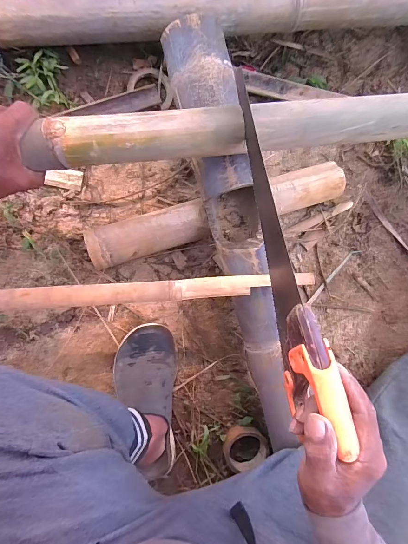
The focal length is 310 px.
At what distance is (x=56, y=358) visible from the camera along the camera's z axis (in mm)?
548

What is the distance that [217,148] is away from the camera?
0.391 m

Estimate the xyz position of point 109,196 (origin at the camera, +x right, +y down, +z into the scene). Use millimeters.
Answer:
(-176, -140, 570)

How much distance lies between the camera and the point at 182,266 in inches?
22.79

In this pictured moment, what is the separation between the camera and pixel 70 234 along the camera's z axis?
21.09 inches

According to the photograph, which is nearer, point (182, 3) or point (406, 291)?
point (182, 3)

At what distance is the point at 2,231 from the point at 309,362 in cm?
53.3

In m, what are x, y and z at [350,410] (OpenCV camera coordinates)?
(0.135, 0.128, 0.282)

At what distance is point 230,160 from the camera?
0.446 m

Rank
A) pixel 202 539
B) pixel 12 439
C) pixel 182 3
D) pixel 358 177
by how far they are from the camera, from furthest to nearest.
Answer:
pixel 358 177 → pixel 182 3 → pixel 202 539 → pixel 12 439

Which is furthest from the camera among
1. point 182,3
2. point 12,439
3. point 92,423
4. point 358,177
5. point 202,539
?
point 358,177

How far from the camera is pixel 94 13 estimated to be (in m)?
0.493

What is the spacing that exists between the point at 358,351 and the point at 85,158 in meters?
0.620

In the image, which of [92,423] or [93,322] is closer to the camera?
[92,423]

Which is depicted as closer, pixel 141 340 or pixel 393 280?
pixel 141 340

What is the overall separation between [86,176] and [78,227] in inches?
3.80

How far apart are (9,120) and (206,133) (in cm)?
22.1

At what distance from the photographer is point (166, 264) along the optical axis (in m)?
0.581

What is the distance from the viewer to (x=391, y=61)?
676 mm

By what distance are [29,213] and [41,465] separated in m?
0.437

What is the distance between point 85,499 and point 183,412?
331mm

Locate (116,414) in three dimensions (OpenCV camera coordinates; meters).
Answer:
(-0.116, 0.189, 0.405)

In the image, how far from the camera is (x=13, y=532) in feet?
0.687
